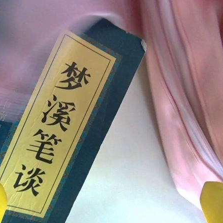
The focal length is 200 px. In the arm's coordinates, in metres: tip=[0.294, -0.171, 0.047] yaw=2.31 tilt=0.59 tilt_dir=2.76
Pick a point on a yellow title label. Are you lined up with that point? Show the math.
Yellow title label: pixel (58, 125)
Going straight down, the gripper lands at: (85, 177)
Gap right in the picture ≈ -0.013 m
Gap up in the picture ≈ 0.031 m
Picture right, in the arm's axes = (cos(yaw), sin(yaw)) = (cos(2.31), sin(2.31)) = (-0.674, 0.739)
Picture up, in the arm's axes = (-sin(yaw), cos(yaw)) = (-0.739, -0.674)
Move = gap right × picture right + gap up × picture up = -0.013 × (-0.674, 0.739) + 0.031 × (-0.739, -0.674) = (-0.014, -0.031) m
New position = tip + move = (0.294, -0.171) + (-0.014, -0.031) = (0.280, -0.202) m
Distance to move = √((-0.014)² + (-0.031)²) = 0.034 m
Lined up (within 0.02 m)? 0.034 ≥ 0.02, so no
